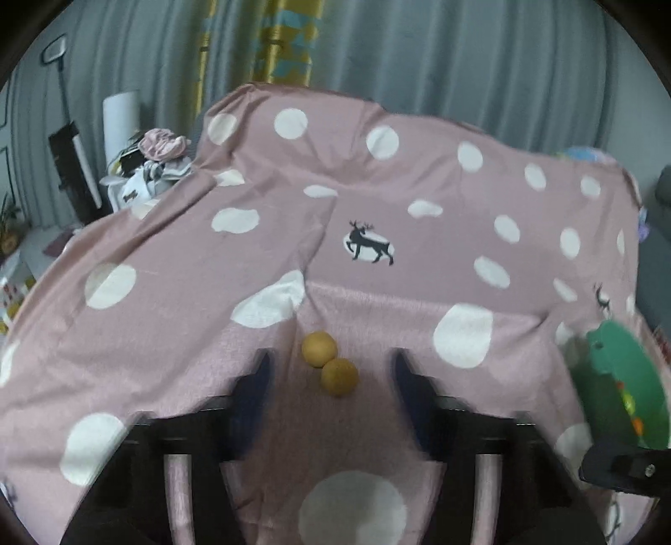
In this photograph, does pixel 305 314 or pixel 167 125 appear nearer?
pixel 305 314

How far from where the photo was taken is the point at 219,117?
40.8cm

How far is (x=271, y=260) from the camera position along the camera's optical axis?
0.912 feet

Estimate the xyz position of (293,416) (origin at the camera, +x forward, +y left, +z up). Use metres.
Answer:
(0.154, 0.026, -0.086)

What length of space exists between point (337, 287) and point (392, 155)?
14.66 inches

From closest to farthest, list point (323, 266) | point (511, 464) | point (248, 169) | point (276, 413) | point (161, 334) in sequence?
point (511, 464) → point (276, 413) → point (161, 334) → point (323, 266) → point (248, 169)

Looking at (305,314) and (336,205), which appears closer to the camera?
(305,314)

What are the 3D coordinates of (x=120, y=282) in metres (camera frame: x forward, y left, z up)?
(0.209, 0.229, 0.004)

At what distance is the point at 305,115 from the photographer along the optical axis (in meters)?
0.437

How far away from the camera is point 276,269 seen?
26.9cm

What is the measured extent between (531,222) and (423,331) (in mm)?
469

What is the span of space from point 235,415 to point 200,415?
0.012m

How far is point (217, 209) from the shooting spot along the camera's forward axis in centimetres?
34.3

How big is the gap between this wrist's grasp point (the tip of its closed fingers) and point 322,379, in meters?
0.050

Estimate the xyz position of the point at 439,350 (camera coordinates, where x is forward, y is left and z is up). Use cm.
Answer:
(22.0, -9.8, -5.9)

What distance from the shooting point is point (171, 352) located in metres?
0.172

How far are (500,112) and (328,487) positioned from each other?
3.956ft

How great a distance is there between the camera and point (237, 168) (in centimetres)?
45.4

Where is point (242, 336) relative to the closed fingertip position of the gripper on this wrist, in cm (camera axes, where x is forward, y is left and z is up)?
(3.9, 6.3, 0.0)

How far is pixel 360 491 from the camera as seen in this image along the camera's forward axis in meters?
0.122

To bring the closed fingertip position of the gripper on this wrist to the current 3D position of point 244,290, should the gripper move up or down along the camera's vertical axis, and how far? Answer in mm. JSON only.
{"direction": "up", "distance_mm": 31}

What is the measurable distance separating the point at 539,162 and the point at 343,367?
0.697 meters

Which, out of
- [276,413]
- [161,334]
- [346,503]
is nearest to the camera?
[346,503]

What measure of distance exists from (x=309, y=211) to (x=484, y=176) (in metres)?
0.403

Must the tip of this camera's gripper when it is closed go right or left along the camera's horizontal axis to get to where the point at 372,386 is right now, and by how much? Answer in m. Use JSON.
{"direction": "right", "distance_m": 0.030}

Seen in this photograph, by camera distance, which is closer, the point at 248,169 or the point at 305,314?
the point at 305,314

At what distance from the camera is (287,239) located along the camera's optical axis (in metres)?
0.312
